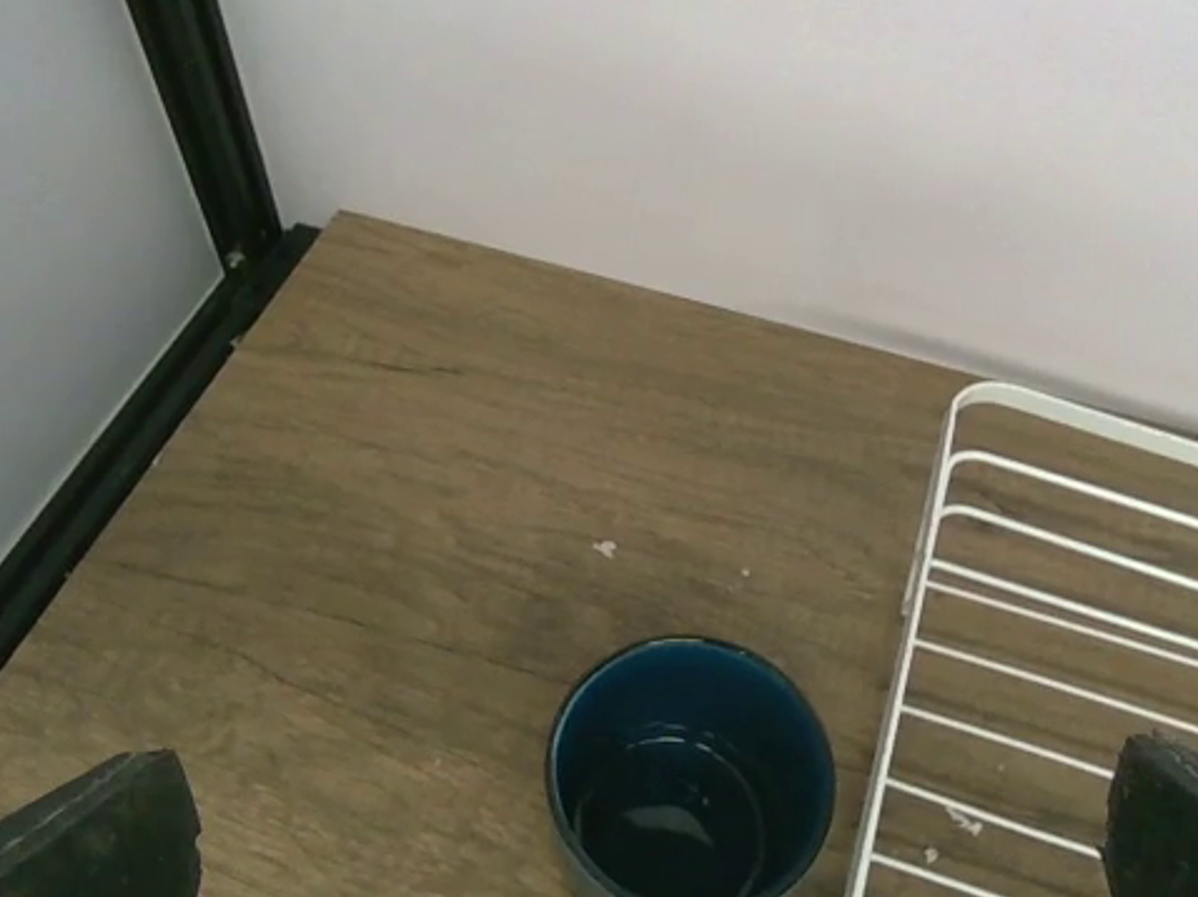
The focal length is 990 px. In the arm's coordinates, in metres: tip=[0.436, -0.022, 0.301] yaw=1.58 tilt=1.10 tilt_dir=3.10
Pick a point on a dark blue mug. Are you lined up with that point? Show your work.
Dark blue mug: pixel (692, 780)
Going straight down, the gripper lands: below the picture
Offset right in the picture: about 0.041 m
Offset up in the picture: about 0.103 m
Picture right, in the arm's axes = (cos(yaw), sin(yaw)) = (cos(1.58), sin(1.58)) = (-0.009, 1.000)
Picture up, in the arm's axes = (-sin(yaw), cos(yaw)) = (-1.000, -0.009)
Move = offset right * picture right + offset up * picture up = 0.041 * (-0.009, 1.000) + 0.103 * (-1.000, -0.009) = (-0.103, 0.040) m
Goal = tip + move = (0.436, -0.022) + (-0.103, 0.040) = (0.333, 0.018) m
Distance to move = sqrt((-0.103)^2 + 0.040^2) = 0.110 m
Lined up (within 0.02 m)? 0.110 >= 0.02, so no
